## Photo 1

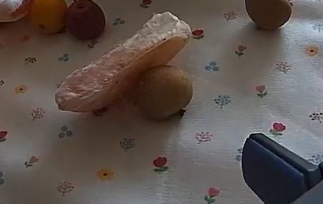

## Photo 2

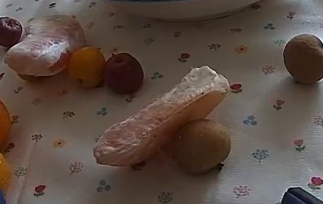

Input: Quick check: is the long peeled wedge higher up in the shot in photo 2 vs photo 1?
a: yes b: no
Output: b
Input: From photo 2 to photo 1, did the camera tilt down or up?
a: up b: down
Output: b
